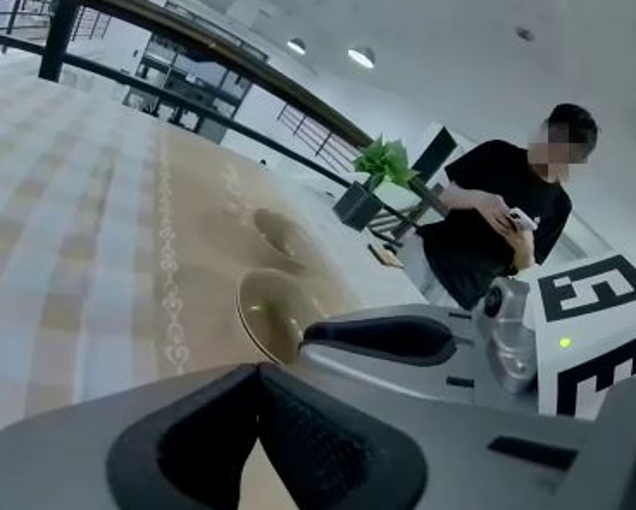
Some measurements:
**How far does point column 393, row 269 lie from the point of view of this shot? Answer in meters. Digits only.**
0.795

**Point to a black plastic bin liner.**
No black plastic bin liner in view.

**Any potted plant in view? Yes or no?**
Yes.

